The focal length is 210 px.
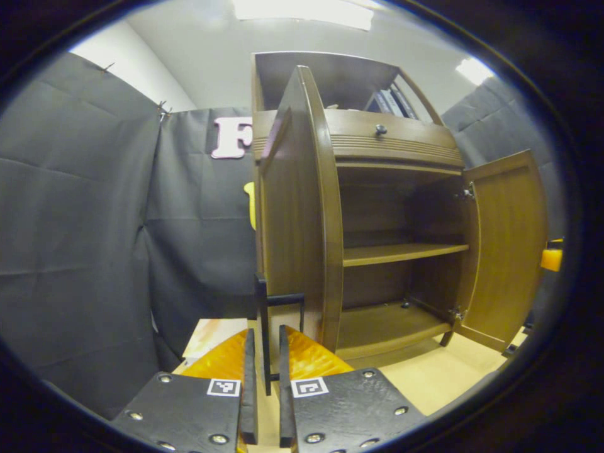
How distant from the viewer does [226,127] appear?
90.4 cm

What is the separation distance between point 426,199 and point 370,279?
376 millimetres

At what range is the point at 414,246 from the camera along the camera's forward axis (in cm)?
48.9

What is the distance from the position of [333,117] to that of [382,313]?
25.86 inches

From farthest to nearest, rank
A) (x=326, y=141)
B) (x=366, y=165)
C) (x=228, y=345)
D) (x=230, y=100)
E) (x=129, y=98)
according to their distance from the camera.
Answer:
(x=230, y=100) > (x=129, y=98) > (x=366, y=165) > (x=326, y=141) > (x=228, y=345)

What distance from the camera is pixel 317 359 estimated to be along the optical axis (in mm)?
88

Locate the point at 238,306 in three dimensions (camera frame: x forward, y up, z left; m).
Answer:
(0.777, -0.395, 0.264)

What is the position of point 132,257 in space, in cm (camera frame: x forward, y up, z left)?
(59.9, -14.7, 68.3)

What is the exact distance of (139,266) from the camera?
0.629 m

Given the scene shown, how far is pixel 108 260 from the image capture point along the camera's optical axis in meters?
0.469

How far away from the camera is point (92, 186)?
0.412 meters

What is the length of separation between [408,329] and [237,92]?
9.805 feet

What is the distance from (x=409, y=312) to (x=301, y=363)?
653 millimetres

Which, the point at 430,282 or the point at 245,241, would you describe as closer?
the point at 430,282

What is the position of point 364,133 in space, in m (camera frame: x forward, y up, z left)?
(0.378, 0.224, -0.144)

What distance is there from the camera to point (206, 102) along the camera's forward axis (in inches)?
80.75

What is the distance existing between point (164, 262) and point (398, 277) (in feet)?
3.184

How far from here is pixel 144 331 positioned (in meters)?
0.547

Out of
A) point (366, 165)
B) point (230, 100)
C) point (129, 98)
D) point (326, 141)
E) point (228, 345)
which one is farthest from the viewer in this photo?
point (230, 100)

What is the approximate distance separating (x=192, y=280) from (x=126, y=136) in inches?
33.15

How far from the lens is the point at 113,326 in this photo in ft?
1.316

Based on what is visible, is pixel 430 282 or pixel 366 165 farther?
pixel 430 282
